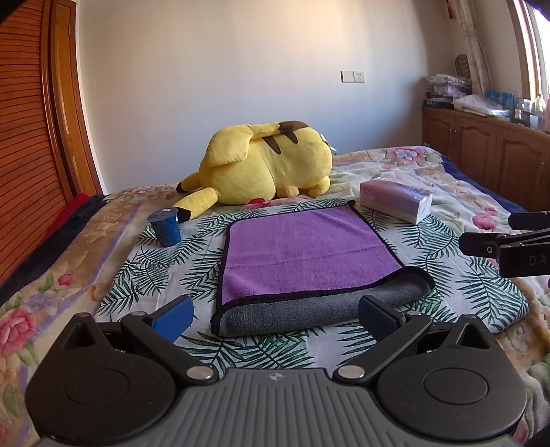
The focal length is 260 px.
From the viewpoint of this photo, the surface at (x=162, y=104) is 136.5 cm away.
Seen from the camera, the surface at (x=327, y=180) lies further off than the surface at (x=316, y=216) by about 19.0 cm.
Seen from the camera, the surface at (x=225, y=28) lies further off than the surface at (x=65, y=187) by about 53.5 cm.
The nearer to the camera, of the surface at (x=161, y=277) and the surface at (x=209, y=121), is the surface at (x=161, y=277).
As the crow flies, the surface at (x=209, y=121) to the surface at (x=65, y=187) is 105.6 cm.
